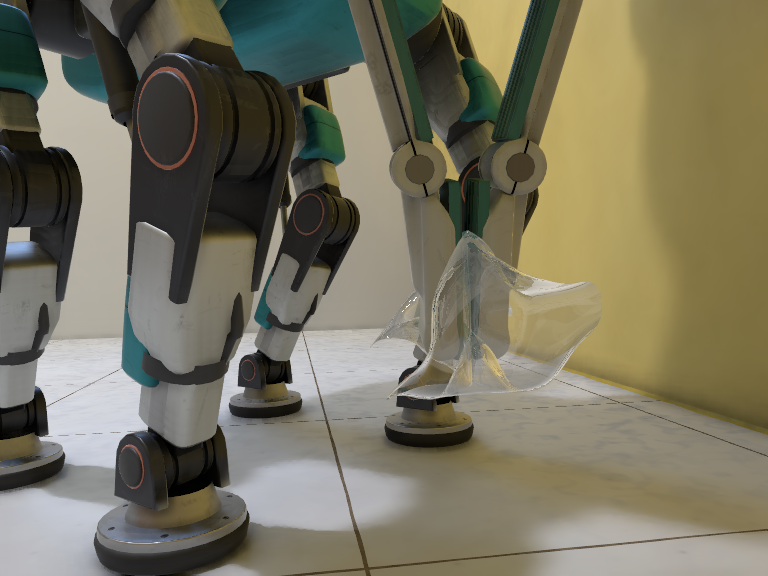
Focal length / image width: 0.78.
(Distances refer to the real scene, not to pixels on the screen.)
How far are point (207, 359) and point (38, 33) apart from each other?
1.296 feet

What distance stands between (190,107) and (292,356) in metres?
1.16

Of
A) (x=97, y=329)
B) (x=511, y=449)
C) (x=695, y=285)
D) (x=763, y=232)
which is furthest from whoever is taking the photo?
(x=97, y=329)

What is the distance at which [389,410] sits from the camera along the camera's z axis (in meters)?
0.81

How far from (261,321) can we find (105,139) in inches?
62.33

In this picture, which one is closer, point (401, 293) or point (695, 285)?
point (695, 285)

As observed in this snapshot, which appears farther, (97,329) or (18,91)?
(97,329)

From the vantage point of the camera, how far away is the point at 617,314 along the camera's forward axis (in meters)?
0.95

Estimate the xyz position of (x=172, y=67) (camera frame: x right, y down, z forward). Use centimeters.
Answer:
(-10.8, -11.2, 30.7)

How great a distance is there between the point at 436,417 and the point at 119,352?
1223 millimetres

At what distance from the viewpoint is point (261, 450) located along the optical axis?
629mm

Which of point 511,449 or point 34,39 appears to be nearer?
point 34,39

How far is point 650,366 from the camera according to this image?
869 millimetres

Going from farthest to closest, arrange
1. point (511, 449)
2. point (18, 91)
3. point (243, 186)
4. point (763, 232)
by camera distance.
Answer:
1. point (763, 232)
2. point (511, 449)
3. point (18, 91)
4. point (243, 186)

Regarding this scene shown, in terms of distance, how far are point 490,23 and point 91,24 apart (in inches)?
51.38

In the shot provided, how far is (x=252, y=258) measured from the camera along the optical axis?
1.199ft

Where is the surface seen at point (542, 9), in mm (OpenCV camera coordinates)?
(46, -82, 177)

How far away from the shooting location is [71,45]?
1.903 feet

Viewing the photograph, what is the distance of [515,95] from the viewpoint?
182mm

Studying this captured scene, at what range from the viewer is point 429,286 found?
192 millimetres

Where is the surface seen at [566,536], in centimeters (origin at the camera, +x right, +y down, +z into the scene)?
(12.2, 16.7, 40.4)

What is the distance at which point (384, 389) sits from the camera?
3.170ft

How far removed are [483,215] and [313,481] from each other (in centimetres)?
40.1
